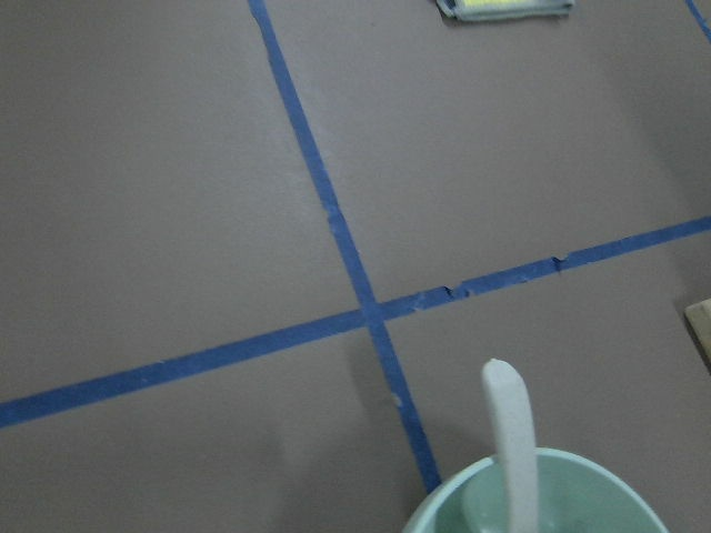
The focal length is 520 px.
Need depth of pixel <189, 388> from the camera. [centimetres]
24.5
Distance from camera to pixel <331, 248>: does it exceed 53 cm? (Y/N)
N
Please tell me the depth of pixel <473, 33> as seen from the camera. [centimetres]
38.4
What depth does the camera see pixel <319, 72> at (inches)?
13.1
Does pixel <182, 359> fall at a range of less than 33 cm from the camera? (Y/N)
Y
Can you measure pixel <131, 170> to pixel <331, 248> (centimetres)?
11.5
